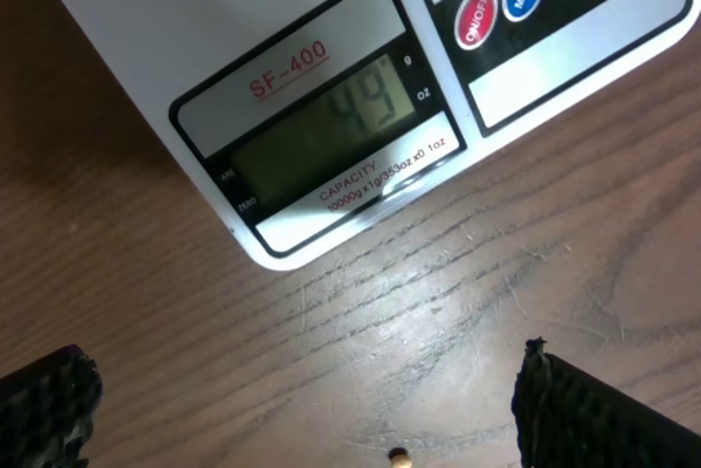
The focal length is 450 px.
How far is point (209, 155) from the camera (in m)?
0.125
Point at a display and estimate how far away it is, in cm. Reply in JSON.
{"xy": [284, 159], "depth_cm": 12.9}
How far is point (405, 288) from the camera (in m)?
0.164
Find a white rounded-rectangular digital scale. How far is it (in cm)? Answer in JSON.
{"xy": [327, 88], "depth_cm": 12.2}
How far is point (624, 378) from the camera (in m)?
0.181
